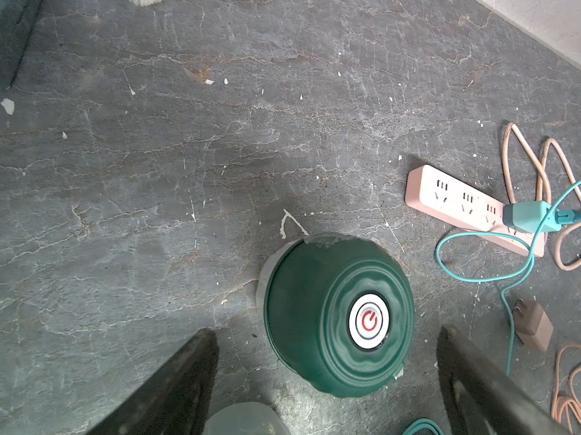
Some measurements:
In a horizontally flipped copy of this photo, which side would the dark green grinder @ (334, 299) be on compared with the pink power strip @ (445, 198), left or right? Right.
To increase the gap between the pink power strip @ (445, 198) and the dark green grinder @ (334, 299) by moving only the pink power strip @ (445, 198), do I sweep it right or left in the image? Right.
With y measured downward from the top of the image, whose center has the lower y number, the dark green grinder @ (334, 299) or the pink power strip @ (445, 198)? The pink power strip.
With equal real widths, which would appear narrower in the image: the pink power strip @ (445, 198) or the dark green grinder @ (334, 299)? The pink power strip.
